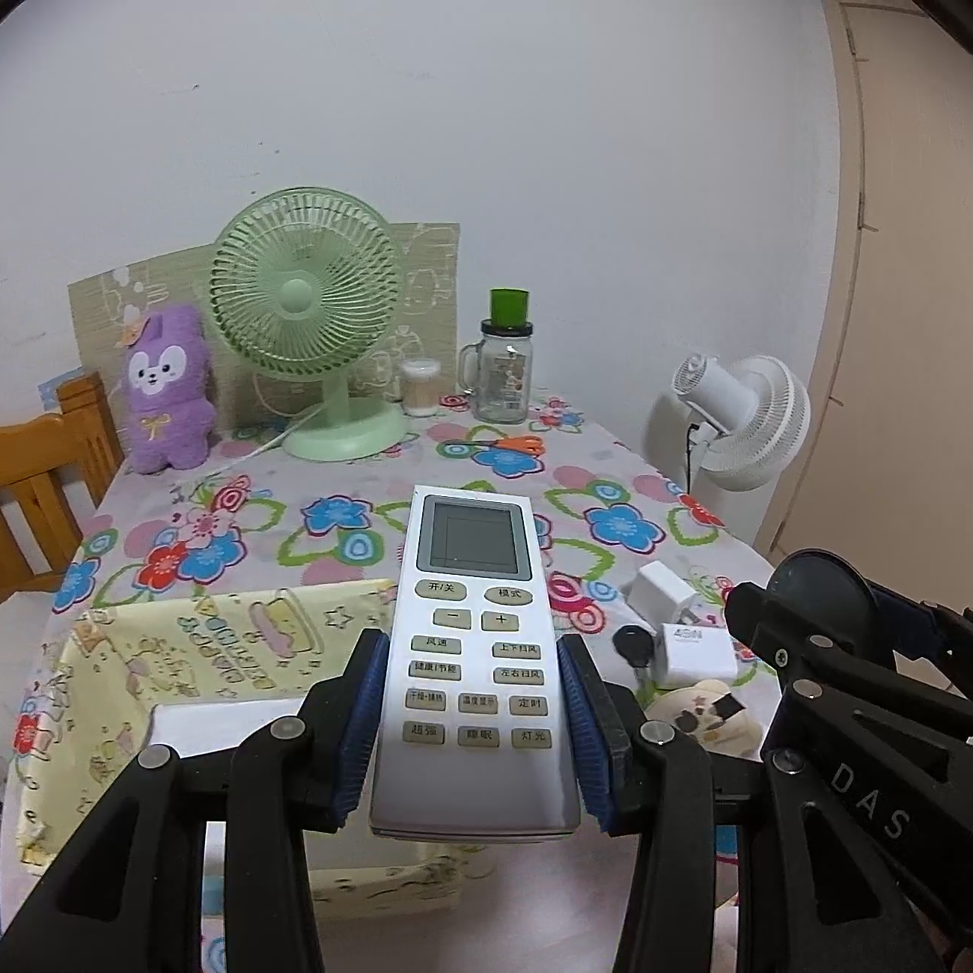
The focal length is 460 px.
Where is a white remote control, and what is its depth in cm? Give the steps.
Pixel: (474, 659)
Edge pixels: (388, 661), (559, 671)
Apparent size = sqrt((559 - 388)^2 + (671 - 661)^2) = 171 px
Physical size ≈ 4.2 cm
Distance from the camera = focal length * physical size / apparent size = 460 * 4.2 / 171 = 11.3 cm
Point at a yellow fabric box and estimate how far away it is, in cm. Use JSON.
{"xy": [216, 644], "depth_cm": 22.4}
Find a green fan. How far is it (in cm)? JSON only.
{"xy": [306, 315], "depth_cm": 39.7}
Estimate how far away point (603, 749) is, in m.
0.07
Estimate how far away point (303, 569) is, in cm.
37.9
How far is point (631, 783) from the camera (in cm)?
6.7
